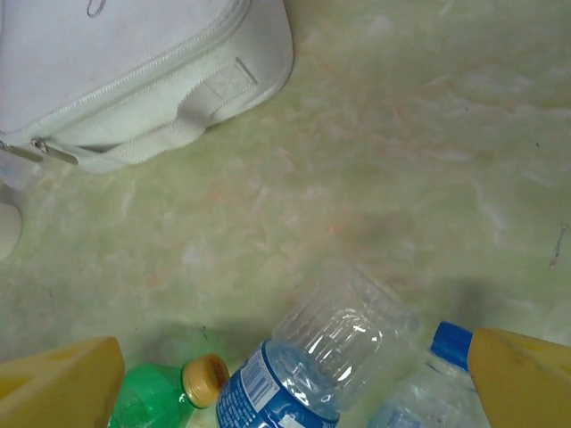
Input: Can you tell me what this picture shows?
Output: Several plastic bottles and a white zippered bag sit on a mottled green surface, with two yellow gripper fingers at the lower edges.
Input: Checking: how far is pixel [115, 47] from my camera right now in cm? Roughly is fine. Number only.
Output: 26
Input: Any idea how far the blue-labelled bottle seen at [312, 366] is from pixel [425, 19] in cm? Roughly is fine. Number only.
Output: 27
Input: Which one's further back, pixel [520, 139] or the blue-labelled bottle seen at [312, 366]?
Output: pixel [520, 139]
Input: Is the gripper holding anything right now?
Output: Nothing, its fingers are open
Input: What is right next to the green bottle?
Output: A clear plastic bottle with a blue label is lying next to the green bottle.
